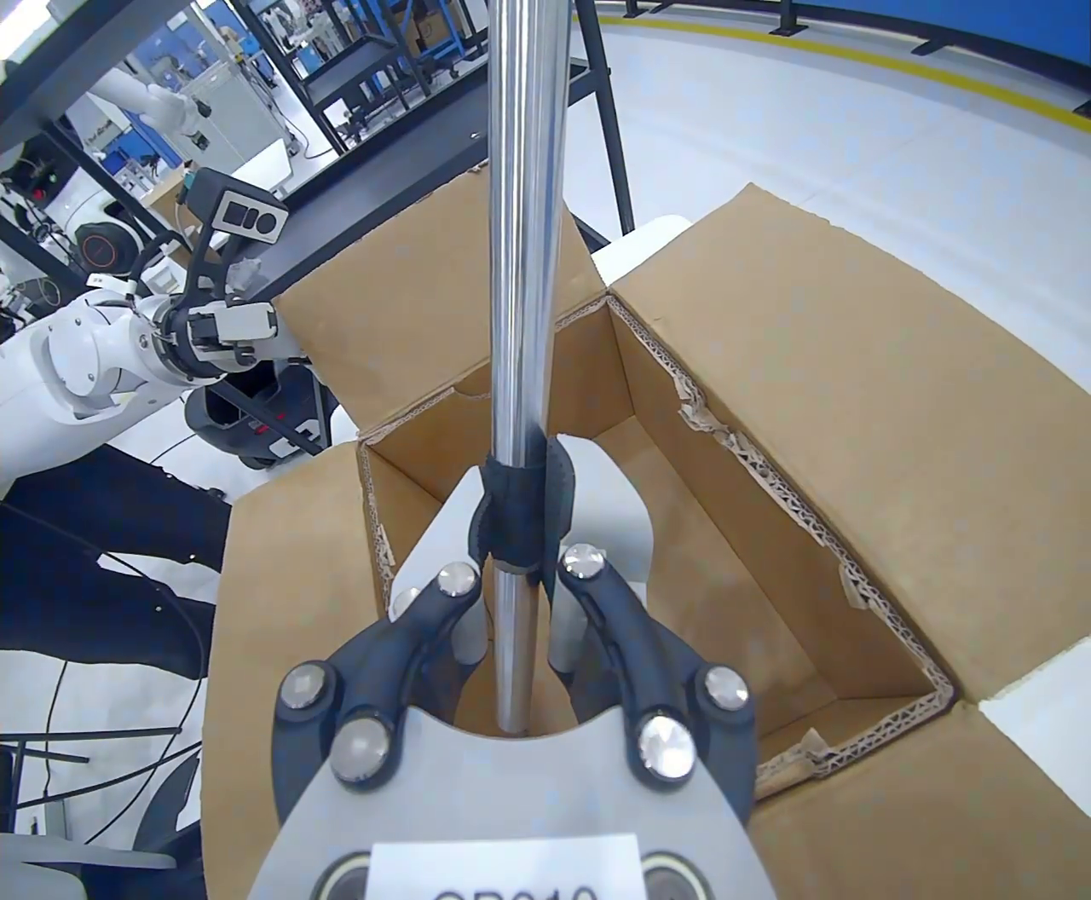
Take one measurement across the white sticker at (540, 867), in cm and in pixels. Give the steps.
True size ~ 3.4 cm
Endpoints: (370, 867), (641, 867)
Size in pixels = 641 - 370 = 271 px
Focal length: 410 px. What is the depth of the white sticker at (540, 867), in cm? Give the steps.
Depth = focal length * true size / size in pixels = 410 * 3.4 / 271 = 5.1 cm
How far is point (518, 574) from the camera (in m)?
0.129
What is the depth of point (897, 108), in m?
1.338
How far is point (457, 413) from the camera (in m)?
0.351
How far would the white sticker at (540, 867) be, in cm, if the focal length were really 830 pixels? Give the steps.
Depth = focal length * true size / size in pixels = 830 * 3.4 / 271 = 10.4 cm
